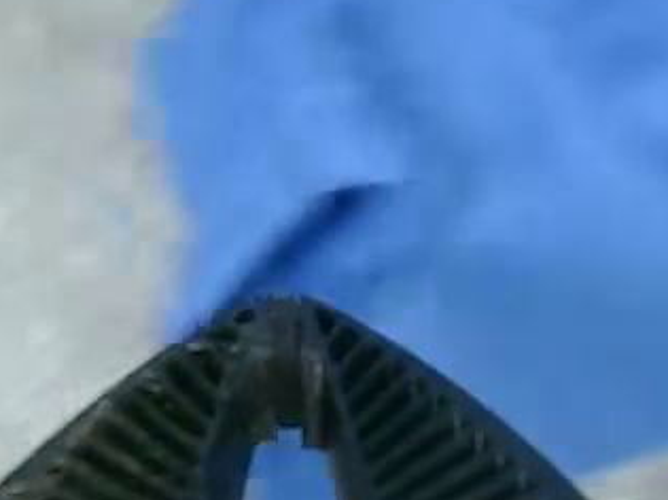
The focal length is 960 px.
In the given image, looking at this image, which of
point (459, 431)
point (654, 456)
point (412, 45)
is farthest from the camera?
point (654, 456)

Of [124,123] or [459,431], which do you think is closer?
[459,431]

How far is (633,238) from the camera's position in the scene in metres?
0.176

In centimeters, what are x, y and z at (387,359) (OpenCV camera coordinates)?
(0.6, 1.3, 11.6)

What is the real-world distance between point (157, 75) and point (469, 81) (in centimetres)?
5.4

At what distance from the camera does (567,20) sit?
0.545 feet

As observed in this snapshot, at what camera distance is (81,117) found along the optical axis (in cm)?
16.6

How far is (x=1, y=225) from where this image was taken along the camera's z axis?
0.173 m

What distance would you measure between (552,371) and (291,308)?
7.6 centimetres

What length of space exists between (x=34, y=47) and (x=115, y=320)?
52 mm

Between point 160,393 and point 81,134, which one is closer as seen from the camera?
point 160,393

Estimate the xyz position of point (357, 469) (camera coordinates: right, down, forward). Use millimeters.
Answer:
(2, 23, 101)

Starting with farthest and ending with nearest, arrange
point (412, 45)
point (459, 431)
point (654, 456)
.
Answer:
point (654, 456) → point (412, 45) → point (459, 431)

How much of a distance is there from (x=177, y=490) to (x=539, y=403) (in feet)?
0.349

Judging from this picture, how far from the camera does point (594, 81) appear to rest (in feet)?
0.559

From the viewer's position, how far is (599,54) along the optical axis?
16.9 cm

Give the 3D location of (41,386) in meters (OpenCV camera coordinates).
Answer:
(-0.055, 0.026, 0.186)

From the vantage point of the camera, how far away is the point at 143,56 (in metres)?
0.163

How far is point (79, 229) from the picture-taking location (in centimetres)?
17.4

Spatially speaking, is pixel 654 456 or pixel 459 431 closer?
pixel 459 431

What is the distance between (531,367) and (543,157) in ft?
0.134

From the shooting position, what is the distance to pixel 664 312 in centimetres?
18.2
